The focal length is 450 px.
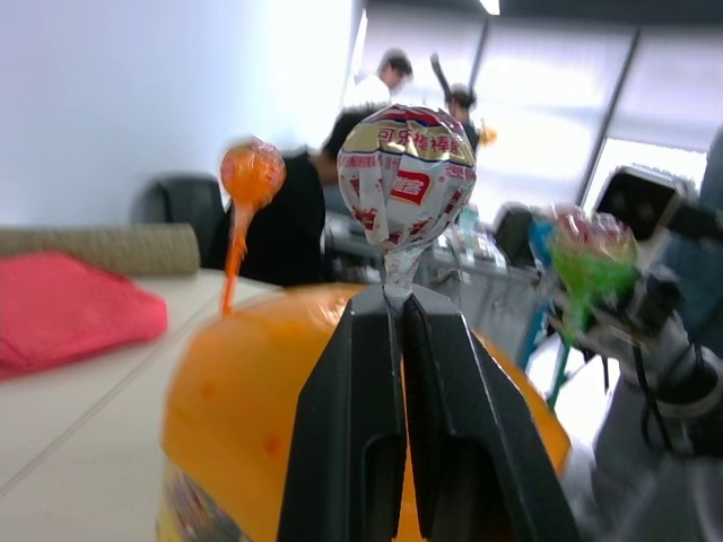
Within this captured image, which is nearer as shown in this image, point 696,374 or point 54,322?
point 696,374

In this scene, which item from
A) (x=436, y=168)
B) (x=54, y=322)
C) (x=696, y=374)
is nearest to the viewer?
(x=436, y=168)

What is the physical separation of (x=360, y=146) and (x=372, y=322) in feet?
0.14

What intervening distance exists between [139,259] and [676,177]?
72.4 cm

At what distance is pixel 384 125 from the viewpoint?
0.331ft

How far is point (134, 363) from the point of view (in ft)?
1.55

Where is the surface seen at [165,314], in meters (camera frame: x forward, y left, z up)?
(0.588, 0.259, -0.056)

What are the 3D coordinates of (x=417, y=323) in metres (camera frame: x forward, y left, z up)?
(0.084, -0.011, -0.010)

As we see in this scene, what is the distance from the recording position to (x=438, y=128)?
10.0cm

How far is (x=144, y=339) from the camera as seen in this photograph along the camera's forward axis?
527 millimetres

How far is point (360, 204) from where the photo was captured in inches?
3.91

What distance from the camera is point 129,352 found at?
490 millimetres

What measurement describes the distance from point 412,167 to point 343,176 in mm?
17

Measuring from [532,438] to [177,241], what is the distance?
2.558ft

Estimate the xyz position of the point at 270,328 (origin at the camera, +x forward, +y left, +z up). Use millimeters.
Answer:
(155, 32, -20)

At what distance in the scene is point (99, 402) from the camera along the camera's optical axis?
40.0 cm

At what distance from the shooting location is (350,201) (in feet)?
0.33

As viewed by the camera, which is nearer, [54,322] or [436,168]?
[436,168]

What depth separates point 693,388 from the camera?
35.1cm

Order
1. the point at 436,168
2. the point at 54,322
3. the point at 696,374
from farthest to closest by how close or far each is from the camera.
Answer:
the point at 54,322
the point at 696,374
the point at 436,168

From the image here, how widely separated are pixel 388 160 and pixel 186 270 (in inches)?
29.24

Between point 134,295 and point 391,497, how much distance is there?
0.63 metres
